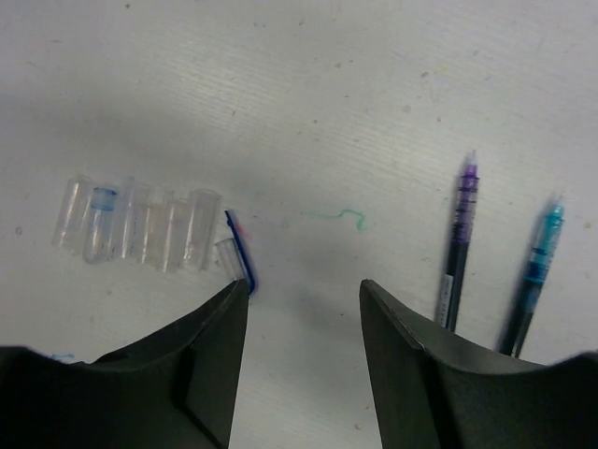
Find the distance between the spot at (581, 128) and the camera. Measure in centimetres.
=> Roughly 18.4 centimetres from the viewpoint.
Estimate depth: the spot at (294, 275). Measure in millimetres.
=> 205 millimetres from the camera.
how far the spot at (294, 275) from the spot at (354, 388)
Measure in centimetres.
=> Approximately 7.4 centimetres.
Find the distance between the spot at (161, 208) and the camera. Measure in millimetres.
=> 207 millimetres or so.
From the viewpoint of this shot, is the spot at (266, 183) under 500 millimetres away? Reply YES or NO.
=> YES
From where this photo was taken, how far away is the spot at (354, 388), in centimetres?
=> Looks like 20.9 centimetres.
